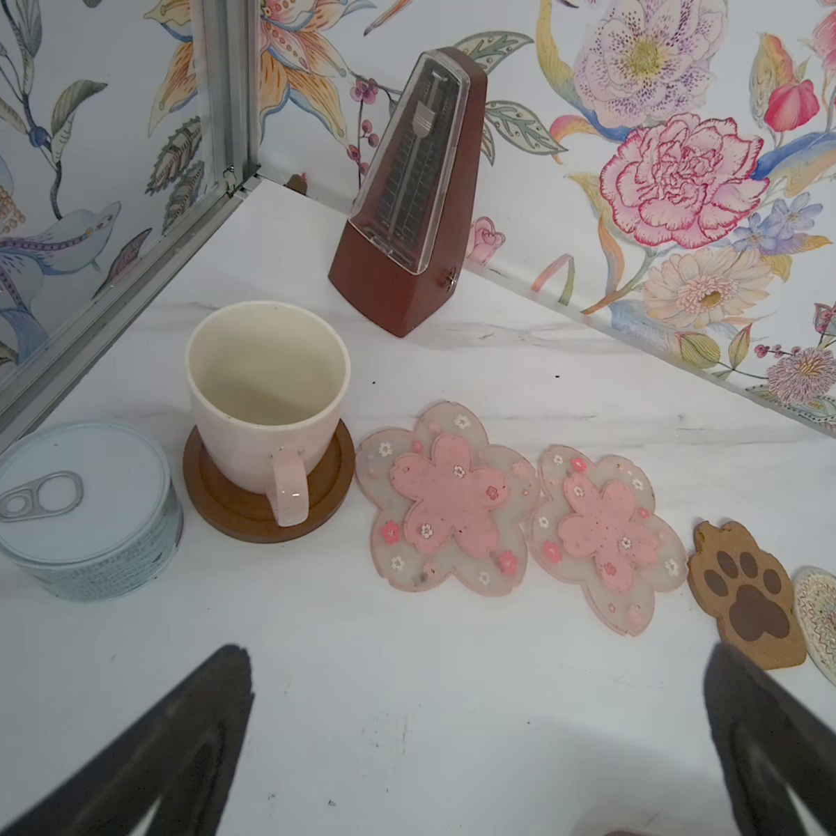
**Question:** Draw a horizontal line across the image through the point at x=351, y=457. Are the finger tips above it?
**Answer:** No.

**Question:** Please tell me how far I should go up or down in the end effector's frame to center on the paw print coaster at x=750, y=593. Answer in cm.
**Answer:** Down by 24.0 centimetres.

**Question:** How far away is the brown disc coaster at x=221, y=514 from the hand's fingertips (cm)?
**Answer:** 25.9 centimetres.

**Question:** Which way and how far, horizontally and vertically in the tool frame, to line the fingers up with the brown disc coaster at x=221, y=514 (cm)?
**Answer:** Left by 15.9 centimetres and down by 10.2 centimetres.

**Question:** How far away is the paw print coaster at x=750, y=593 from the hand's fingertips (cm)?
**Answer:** 42.0 centimetres.

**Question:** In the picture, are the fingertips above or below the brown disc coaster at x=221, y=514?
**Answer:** Below.

